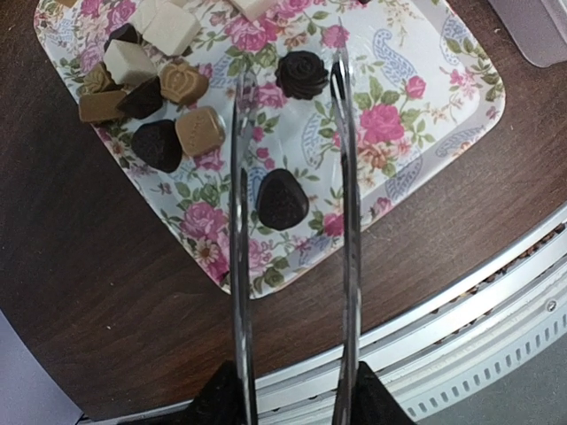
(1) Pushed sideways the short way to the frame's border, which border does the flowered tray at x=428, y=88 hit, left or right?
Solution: Right
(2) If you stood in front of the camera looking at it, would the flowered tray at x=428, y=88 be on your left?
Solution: Yes
